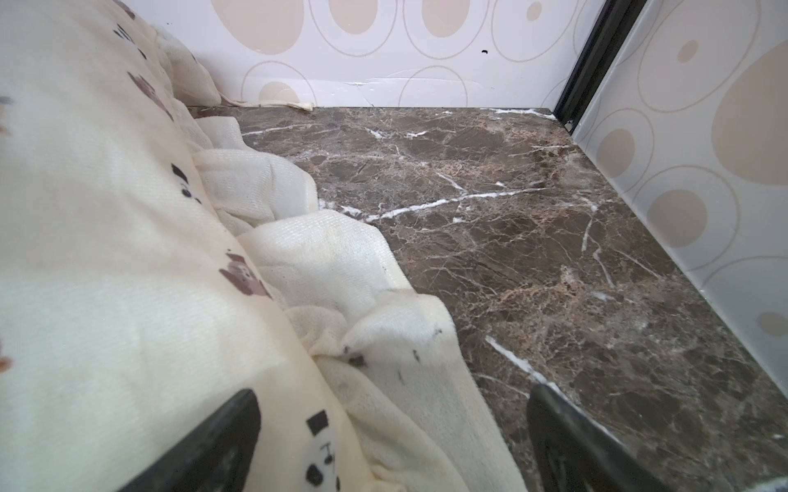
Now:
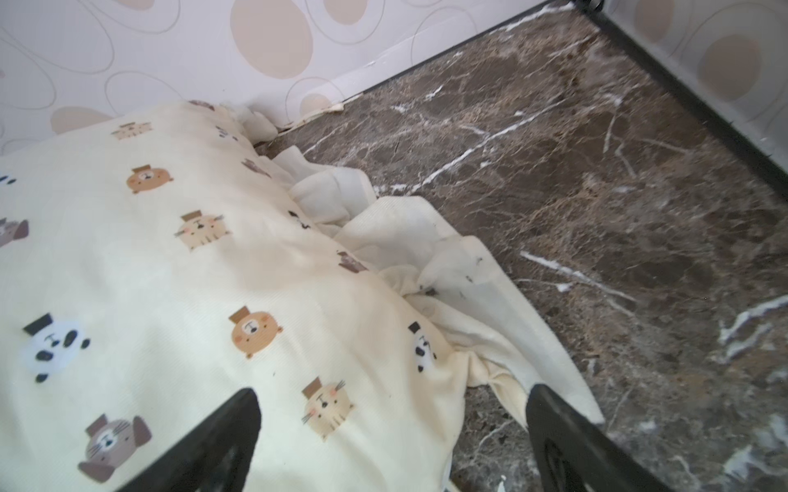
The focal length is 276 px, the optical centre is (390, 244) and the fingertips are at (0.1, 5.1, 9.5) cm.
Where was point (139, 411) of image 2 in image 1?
out of view
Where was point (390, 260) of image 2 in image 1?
[310, 296]
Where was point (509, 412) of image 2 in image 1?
out of view
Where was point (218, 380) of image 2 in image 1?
out of view
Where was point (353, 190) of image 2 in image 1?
[291, 191]
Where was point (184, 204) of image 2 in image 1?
out of view
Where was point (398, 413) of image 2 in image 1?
out of view
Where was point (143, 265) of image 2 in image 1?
out of view
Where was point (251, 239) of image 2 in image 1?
[60, 166]
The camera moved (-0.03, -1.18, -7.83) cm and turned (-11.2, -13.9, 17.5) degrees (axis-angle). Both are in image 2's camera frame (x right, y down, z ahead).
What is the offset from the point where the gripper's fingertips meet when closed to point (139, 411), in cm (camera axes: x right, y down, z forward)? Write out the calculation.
In image 1: out of view, so can't triangulate
Depth by eye ≈ 15.3 cm
Right of the camera ≈ -14.0 cm
Down from the camera ≈ 8.7 cm
From the fingertips = (right, down, depth) - fingertips = (-14.0, 8.7, 15.3) - (0.1, 5.1, 9.5) = (-14.1, 3.6, 5.8) cm
Between the fingers? no
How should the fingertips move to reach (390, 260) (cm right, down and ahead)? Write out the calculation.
In image 1: (310, 296)
Lens distortion: small
Without the rotation = (310, 296) rotated by (11.2, 13.9, -17.5) degrees = (389, 252)
Shift in y = 252 - 260 = -8 px, too small to triangulate
Depth by eye ≈ 27.8 cm
Right of the camera = (x - centre x) * depth / focal length = (390 - 390) * 27.8 / 276 = 0.0 cm
Down from the camera = (y - centre y) * depth / focal length = (260 - 244) * 27.8 / 276 = 1.6 cm
From the fingertips = (right, down, depth) - fingertips = (0.0, 1.6, 27.8) - (0.1, 5.1, 9.5) = (-0.1, -3.5, 18.3) cm
Between the fingers? no
